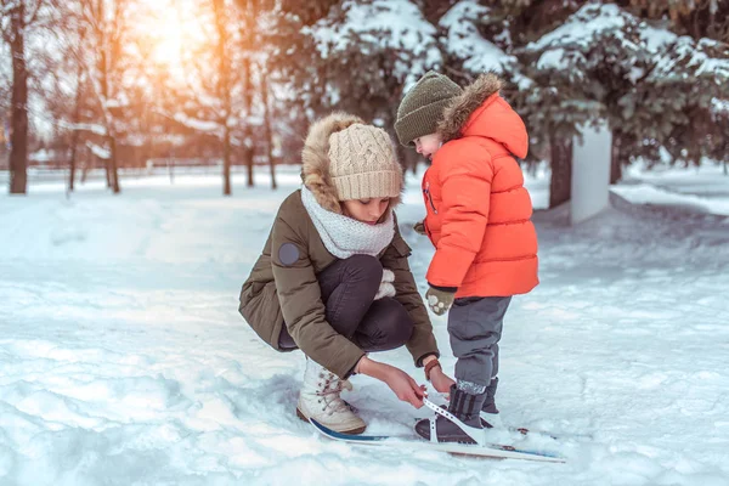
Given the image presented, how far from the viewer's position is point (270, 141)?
855 inches

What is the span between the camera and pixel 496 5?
274 inches

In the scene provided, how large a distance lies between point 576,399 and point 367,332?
40.7 inches

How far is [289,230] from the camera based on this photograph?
7.57 ft

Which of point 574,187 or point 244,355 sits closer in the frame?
point 244,355

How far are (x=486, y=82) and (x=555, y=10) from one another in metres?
5.22

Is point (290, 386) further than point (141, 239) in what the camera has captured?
No

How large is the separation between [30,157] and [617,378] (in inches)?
2173

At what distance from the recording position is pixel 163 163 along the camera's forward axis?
161 ft

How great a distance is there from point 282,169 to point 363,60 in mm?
37154

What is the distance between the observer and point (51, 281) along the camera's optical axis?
207 inches

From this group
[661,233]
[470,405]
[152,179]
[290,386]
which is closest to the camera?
[470,405]

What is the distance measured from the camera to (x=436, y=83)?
8.10ft

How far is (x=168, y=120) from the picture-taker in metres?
20.2

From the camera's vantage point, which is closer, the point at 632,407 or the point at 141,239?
the point at 632,407

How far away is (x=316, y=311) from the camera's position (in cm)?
223

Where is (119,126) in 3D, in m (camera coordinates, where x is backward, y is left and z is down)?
(-20.34, 8.08, -3.83)

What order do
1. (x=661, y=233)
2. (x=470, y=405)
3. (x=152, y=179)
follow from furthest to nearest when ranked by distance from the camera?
(x=152, y=179), (x=661, y=233), (x=470, y=405)

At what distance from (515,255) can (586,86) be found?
4459 millimetres

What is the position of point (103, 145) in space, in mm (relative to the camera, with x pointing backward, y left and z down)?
(-28938, 12238, -4593)

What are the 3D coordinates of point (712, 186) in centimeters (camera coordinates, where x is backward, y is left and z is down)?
(-2019, -1140, -185)

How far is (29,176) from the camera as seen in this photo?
33.0m

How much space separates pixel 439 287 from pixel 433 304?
65mm
